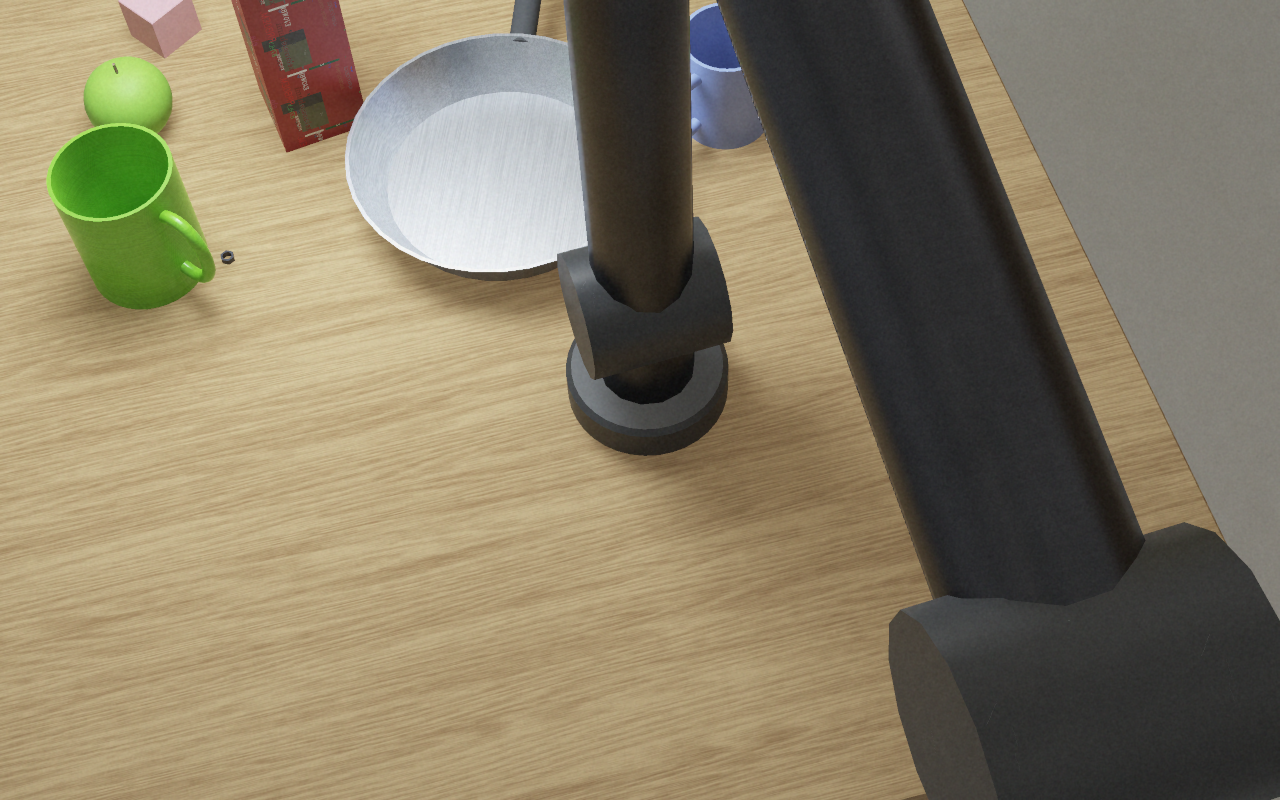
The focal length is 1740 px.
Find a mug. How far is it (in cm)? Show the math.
Location: (141, 239)
Edge pixels: (88, 130), (173, 300)
Span in pixels = sqrt((173 - 88)**2 + (300 - 130)**2) = 190 px
Real span ~ 14.1 cm
Depth = focal length * real span / span in pixels = 1740 * 14.1 / 190 = 129.1 cm
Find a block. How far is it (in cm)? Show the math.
Location: (161, 23)
Edge pixels: (129, 29), (201, 29)
Span in pixels = 201 - 129 = 72 px
Real span ~ 5.9 cm
Depth = focal length * real span / span in pixels = 1740 * 5.9 / 72 = 142.6 cm
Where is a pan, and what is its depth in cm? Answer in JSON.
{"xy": [474, 155], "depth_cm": 140.8}
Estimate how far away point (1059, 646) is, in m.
0.51
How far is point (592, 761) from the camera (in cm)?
114.4
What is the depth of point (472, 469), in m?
1.26
